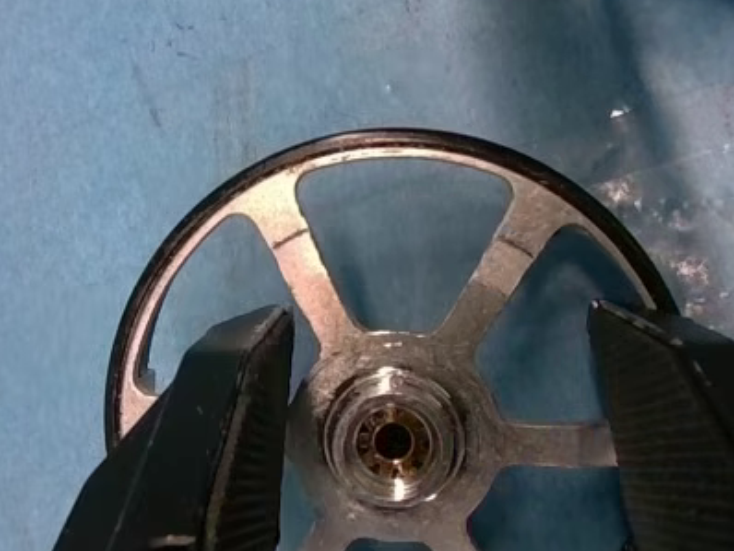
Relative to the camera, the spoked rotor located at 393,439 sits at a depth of 9.8 cm.
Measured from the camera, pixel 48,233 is 15.4 cm away.
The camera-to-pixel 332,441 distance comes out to 9.8 cm.
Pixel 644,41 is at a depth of 12.1 cm.
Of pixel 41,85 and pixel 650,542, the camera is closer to pixel 650,542.
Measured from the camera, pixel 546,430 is 10.3 cm away.
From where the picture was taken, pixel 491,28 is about 13.1 cm away.
